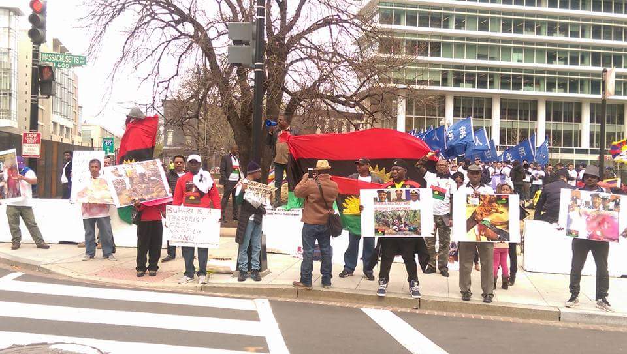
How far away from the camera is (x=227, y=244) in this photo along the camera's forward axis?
11.7 m

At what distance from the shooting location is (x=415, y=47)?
67.7ft

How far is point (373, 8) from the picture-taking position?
730 inches

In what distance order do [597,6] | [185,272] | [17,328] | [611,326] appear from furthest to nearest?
[597,6] → [185,272] → [611,326] → [17,328]

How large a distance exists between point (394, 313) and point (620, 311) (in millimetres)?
3232

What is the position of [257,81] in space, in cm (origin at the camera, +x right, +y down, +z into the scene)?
(-98, -167, 897)

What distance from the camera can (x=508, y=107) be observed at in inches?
2598

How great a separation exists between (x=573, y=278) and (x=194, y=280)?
5792mm

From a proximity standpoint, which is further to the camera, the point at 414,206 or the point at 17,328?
the point at 414,206

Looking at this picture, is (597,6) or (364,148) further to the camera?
(597,6)

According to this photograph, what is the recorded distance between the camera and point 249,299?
7727mm

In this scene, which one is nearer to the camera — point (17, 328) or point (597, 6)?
point (17, 328)

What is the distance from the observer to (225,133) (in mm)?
38844

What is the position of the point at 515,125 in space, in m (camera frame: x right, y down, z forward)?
(25.49, -6.51, 65.19)

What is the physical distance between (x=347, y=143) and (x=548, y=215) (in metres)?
4.46

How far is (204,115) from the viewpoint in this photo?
16.7m

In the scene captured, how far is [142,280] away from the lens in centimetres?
850

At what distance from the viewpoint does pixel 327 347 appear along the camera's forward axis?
17.8 feet

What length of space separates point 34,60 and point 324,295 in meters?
9.17

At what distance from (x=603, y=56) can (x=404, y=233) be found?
70895 millimetres

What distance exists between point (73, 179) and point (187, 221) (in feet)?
9.50

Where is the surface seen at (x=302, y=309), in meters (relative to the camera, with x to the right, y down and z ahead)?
(-0.15, 1.86, 7.20)

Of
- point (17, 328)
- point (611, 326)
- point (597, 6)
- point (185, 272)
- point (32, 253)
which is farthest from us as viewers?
point (597, 6)
